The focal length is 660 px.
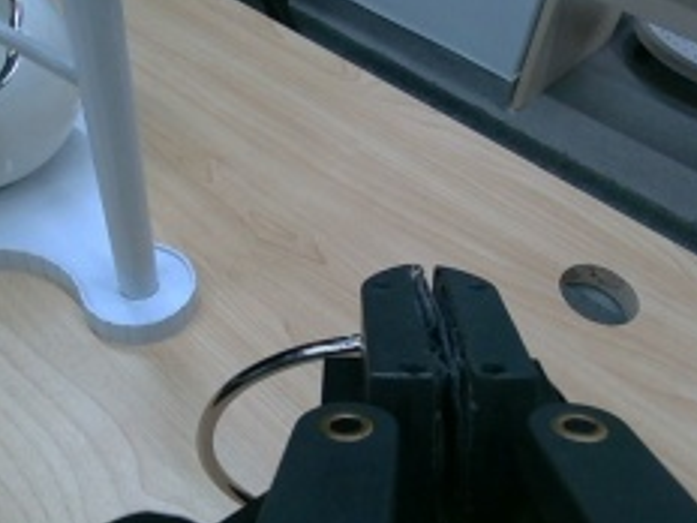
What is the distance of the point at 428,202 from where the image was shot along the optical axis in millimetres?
439

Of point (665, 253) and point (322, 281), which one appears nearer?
point (322, 281)

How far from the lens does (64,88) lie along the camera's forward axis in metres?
0.35

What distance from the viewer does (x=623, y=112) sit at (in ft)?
5.59

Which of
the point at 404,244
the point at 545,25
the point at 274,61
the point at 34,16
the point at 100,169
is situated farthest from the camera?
the point at 545,25

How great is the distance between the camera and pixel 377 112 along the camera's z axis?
504mm

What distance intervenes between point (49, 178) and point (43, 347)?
0.377ft

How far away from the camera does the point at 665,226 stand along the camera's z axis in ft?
4.60

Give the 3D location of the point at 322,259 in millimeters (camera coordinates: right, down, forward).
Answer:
(-15, -1, 390)

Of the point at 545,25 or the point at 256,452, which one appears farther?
the point at 545,25

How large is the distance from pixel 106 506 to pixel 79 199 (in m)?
0.18

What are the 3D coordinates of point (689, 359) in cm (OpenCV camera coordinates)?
(19.8, 5.7, 37.2)

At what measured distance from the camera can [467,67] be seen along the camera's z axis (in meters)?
1.67

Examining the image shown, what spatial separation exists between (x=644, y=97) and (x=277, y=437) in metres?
1.78

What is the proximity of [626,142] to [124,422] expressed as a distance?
1574mm

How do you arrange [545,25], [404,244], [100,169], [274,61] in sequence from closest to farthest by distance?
[100,169] < [404,244] < [274,61] < [545,25]

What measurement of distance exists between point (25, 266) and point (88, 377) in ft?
0.27

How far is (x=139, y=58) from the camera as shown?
1.681 ft

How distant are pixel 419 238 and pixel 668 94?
168.9cm

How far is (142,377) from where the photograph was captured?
31.9cm

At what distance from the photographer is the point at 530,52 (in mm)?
1545

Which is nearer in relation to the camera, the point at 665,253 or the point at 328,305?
the point at 328,305

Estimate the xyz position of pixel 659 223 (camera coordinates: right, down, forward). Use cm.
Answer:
(68.1, -8.2, 141.1)
